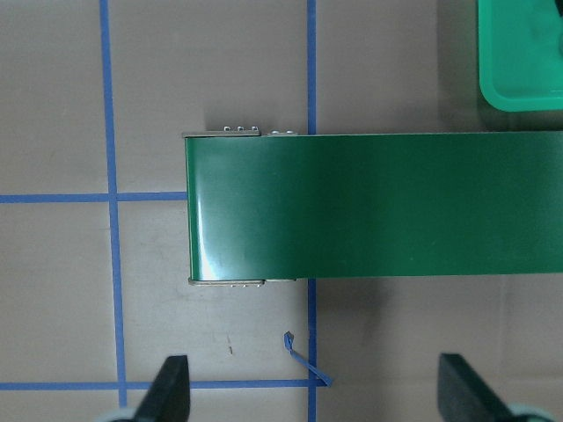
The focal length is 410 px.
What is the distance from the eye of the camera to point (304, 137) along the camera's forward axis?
0.41 meters

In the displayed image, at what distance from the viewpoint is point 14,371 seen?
0.51 m

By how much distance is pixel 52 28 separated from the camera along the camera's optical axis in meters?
0.47

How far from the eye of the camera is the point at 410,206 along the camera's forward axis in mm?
421

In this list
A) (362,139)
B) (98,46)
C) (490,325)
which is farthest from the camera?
(490,325)

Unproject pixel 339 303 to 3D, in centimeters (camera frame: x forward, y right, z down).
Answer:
(50.5, 6.7, 11.6)

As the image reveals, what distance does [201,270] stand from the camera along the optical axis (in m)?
0.42

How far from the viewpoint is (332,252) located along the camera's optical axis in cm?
42.4

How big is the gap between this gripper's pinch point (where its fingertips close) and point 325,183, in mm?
274

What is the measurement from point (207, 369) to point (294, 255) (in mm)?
207

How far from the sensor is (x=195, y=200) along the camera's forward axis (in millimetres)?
420

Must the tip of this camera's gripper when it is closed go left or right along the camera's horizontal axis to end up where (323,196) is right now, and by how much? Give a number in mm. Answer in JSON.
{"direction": "right", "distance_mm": 27}

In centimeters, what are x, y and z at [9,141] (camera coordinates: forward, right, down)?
(48.2, -32.9, -8.2)

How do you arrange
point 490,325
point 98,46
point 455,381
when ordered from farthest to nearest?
1. point 490,325
2. point 98,46
3. point 455,381

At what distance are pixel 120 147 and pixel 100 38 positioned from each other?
0.13 metres

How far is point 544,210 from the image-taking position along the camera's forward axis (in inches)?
16.69

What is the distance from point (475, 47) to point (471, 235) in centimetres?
22.6

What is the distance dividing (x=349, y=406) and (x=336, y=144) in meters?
0.34

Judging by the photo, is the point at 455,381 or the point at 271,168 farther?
the point at 271,168

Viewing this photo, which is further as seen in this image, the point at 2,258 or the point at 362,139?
the point at 2,258

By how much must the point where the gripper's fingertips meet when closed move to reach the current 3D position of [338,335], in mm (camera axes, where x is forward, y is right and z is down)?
(348, 54, 98)

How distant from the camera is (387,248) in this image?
42.4cm

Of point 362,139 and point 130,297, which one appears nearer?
point 362,139

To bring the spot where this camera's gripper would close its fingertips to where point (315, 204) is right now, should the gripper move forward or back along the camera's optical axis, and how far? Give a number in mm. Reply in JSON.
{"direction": "forward", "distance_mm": 260}

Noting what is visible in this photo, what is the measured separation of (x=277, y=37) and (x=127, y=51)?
0.576ft

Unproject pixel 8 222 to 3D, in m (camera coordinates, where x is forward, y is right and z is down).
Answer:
(0.491, -0.336, 0.015)

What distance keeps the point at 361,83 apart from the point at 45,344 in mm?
504
